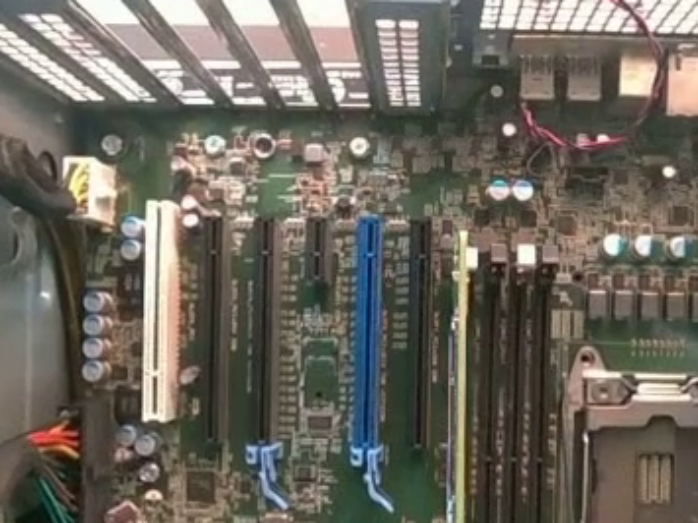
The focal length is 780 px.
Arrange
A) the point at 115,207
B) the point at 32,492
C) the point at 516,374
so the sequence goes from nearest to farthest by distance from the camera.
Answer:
the point at 32,492
the point at 516,374
the point at 115,207

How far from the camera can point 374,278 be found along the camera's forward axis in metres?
0.308

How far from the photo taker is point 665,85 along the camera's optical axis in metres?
0.283

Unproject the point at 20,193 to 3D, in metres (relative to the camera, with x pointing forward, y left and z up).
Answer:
(0.269, 0.107, 0.021)

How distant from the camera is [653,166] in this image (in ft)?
1.006

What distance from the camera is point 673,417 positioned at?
0.292 meters

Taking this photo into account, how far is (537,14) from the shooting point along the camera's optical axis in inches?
10.54

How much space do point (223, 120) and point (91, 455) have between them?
142mm

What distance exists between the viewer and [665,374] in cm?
29.7

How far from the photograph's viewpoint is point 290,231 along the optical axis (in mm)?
319

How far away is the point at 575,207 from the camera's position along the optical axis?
30.9cm

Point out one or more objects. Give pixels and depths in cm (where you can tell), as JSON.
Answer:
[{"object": "ram", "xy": [463, 417]}, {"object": "CPU socket", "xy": [655, 474], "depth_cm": 29.2}]

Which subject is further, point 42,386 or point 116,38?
point 42,386

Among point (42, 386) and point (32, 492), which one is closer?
point (32, 492)

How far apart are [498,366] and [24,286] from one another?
0.593ft

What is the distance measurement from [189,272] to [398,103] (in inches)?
4.20

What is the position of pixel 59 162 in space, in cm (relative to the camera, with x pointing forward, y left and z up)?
(32.5, 11.4, 3.8)

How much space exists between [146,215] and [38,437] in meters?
0.092
